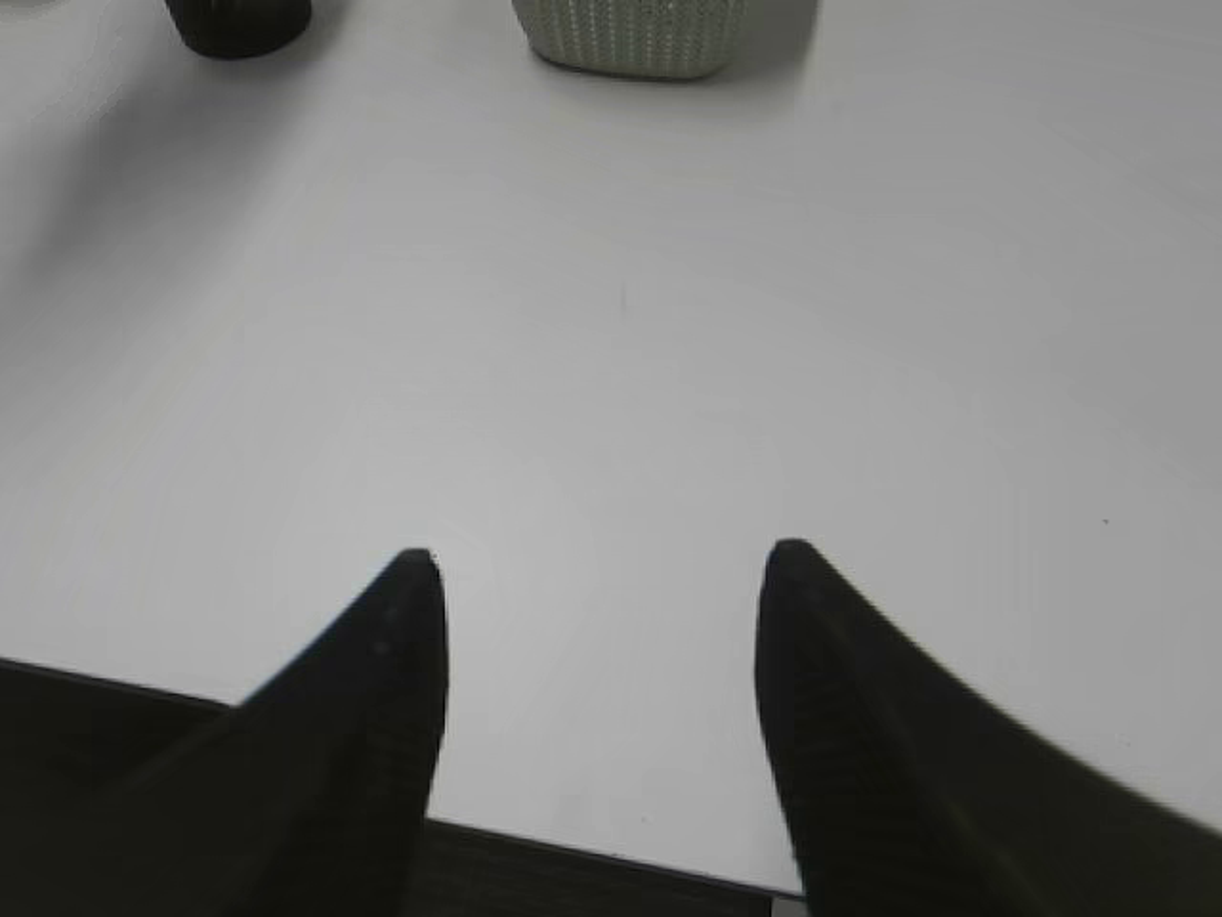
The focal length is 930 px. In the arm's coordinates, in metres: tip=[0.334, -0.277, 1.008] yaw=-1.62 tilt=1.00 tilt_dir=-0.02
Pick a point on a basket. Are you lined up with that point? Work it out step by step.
Basket: pixel (663, 39)
Spot straight below the gripper: (630, 869)
Gap right in the picture ≈ 0.030 m
Gap up in the picture ≈ 0.385 m
Picture right, in the arm's axes = (cos(yaw), sin(yaw)) = (cos(-1.62), sin(-1.62)) = (-0.049, -0.999)
Picture up, in the arm's axes = (-sin(yaw), cos(yaw)) = (0.999, -0.049)
Move = gap right × picture right + gap up × picture up = 0.030 × (-0.049, -0.999) + 0.385 × (0.999, -0.049) = (0.383, -0.049) m
Target = tip + move = (0.334, -0.277) + (0.383, -0.049) = (0.717, -0.326) m
Distance to move = √(0.383² + (-0.049)²) = 0.386 m
Lined up (within 0.02 m)? 0.386 ≥ 0.02, so no
